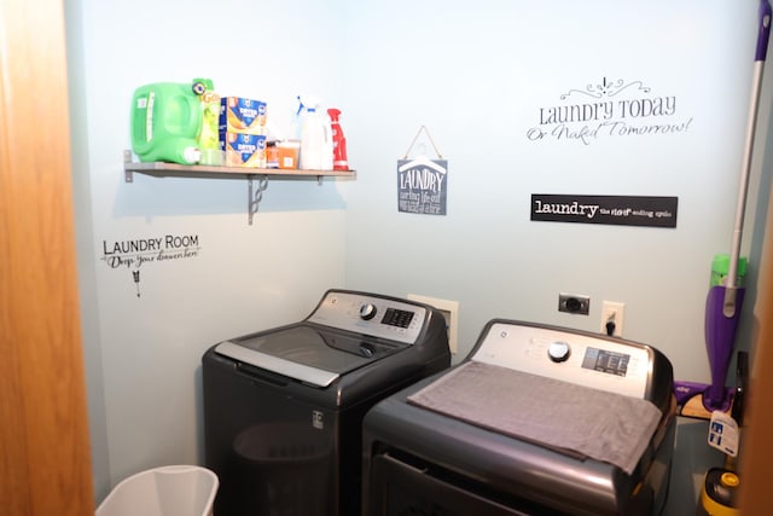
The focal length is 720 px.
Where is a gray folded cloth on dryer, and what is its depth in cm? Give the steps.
Position in the image: (546, 412)
Endpoints: (411, 395), (652, 434)
Apparent span = sqrt((652 - 411)^2 + (434 - 395)^2) = 244 px
Real span ≈ 70.1 cm
Depth = focal length * real span / apparent span = 720 * 70.1 / 244 = 206.9 cm
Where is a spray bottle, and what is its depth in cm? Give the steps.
Position in the image: (317, 141)
Endpoints: (314, 106), (318, 169)
Apparent span = sqrt((318 - 314)^2 + (169 - 106)^2) = 63 px
Real span ≈ 24.2 cm
Depth = focal length * real span / apparent span = 720 * 24.2 / 63 = 276.6 cm
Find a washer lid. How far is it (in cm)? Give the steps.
Position in the image: (307, 353)
Endpoints: (215, 351), (401, 348)
Apparent span = sqrt((401 - 215)^2 + (351 - 348)^2) = 186 px
Real span ≈ 65.7 cm
Depth = focal length * real span / apparent span = 720 * 65.7 / 186 = 254.3 cm
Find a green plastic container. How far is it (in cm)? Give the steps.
Position in the image: (168, 121)
Endpoints: (156, 160), (179, 83)
Apparent span = sqrt((179 - 156)^2 + (160 - 83)^2) = 80 px
Real span ≈ 25.7 cm
Depth = focal length * real span / apparent span = 720 * 25.7 / 80 = 231.3 cm
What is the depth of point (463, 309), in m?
2.94
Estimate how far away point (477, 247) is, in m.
2.88
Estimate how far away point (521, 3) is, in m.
2.68
